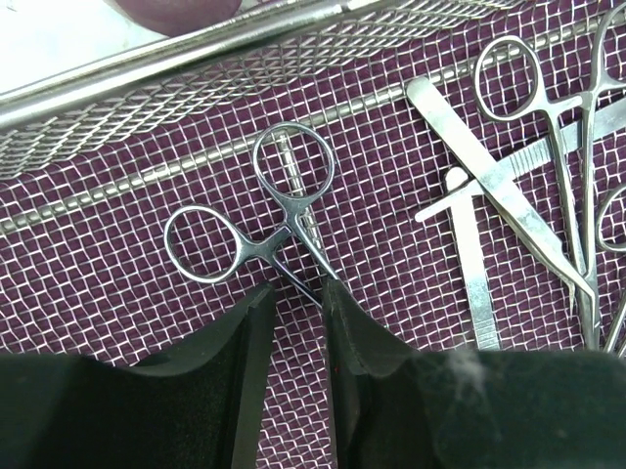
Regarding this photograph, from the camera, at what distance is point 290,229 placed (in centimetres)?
14.7

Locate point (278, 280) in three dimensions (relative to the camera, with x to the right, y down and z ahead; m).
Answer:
(-0.015, 0.016, 0.152)

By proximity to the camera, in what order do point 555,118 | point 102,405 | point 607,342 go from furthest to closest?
point 607,342 → point 555,118 → point 102,405

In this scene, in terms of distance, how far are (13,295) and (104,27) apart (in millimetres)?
105

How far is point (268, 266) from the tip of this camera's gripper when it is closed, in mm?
14

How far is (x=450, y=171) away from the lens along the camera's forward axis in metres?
0.143

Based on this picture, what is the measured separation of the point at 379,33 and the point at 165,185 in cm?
8.9

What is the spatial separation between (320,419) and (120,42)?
6.65 inches

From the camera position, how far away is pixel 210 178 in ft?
0.462

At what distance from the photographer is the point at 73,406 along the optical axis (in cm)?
3.1

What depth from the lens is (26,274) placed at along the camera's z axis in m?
0.144

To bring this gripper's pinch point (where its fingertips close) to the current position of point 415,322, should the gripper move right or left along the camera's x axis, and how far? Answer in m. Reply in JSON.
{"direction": "right", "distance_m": 0.049}

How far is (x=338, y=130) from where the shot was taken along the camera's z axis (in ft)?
0.459

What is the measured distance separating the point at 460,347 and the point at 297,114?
118 millimetres

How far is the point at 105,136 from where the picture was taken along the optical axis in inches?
4.79

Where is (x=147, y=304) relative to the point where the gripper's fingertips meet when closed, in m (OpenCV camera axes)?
(-0.060, 0.007, 0.001)

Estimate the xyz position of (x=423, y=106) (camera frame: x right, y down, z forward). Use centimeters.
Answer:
(3.8, -4.8, 13.7)

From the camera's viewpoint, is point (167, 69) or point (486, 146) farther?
point (486, 146)

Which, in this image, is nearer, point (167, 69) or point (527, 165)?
point (167, 69)

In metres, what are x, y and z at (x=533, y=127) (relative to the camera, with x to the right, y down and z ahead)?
(0.082, -0.043, 0.144)

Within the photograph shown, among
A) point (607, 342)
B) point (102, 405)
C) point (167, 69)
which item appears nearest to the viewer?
point (102, 405)

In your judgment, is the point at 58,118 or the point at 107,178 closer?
the point at 58,118

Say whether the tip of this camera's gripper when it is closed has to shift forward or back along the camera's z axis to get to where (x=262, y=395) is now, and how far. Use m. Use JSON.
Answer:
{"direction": "back", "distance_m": 0.039}

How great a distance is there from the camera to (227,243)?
147mm

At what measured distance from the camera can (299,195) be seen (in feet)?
0.475

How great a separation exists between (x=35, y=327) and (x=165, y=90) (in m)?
0.115

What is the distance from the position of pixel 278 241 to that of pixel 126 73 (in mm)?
83
